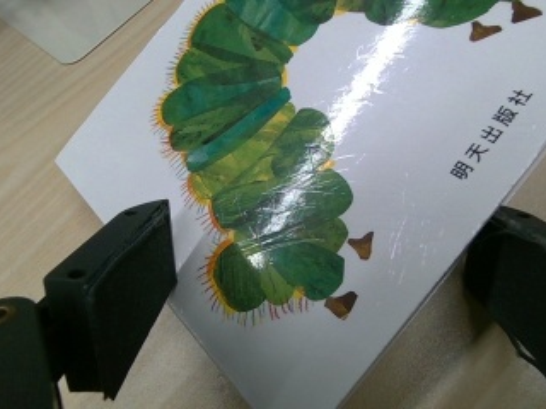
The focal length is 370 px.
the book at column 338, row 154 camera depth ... 86 mm
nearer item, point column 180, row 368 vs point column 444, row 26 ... point column 444, row 26
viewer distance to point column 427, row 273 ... 73 mm
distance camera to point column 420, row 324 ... 97 mm
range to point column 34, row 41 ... 220 mm
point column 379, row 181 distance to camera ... 81 mm
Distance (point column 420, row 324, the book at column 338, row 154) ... 52 mm
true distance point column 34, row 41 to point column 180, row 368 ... 211 mm
